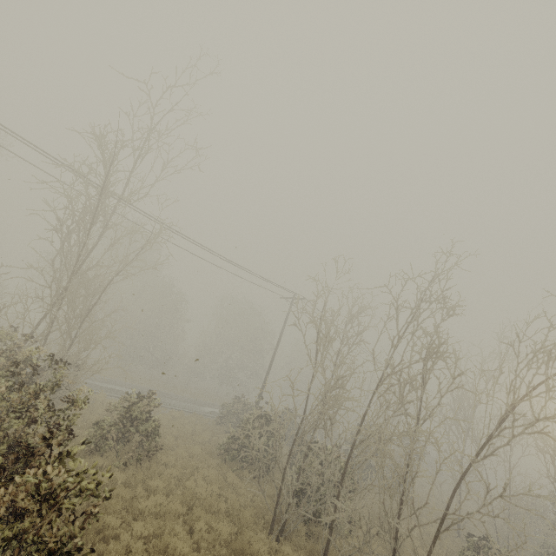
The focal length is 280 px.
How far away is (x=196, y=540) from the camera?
8.23 metres

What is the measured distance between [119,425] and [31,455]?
25.0ft

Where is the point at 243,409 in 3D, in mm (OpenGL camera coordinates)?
(-2935, -11259, -23781)

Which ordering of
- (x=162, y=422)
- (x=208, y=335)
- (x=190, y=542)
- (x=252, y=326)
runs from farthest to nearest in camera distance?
(x=208, y=335)
(x=252, y=326)
(x=162, y=422)
(x=190, y=542)

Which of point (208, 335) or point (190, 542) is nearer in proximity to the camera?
point (190, 542)

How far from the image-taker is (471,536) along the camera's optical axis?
1181 cm

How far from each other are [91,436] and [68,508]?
8.13 m

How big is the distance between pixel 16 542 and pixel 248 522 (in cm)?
722

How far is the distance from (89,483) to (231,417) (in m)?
19.1

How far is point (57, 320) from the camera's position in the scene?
1273 cm

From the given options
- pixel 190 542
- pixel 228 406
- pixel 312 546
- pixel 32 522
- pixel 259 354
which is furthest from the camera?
pixel 259 354

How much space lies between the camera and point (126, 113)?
1368 cm

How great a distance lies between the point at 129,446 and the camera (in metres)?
13.0

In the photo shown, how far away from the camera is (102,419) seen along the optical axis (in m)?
11.2

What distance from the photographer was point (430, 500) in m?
22.5

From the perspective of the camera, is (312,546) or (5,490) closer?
(5,490)

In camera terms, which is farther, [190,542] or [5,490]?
[190,542]

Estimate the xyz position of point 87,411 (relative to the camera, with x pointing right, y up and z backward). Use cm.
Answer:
(-1051, -735, -1533)

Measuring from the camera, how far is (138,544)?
23.2ft

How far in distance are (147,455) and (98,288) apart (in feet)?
29.2

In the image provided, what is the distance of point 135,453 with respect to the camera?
499 inches
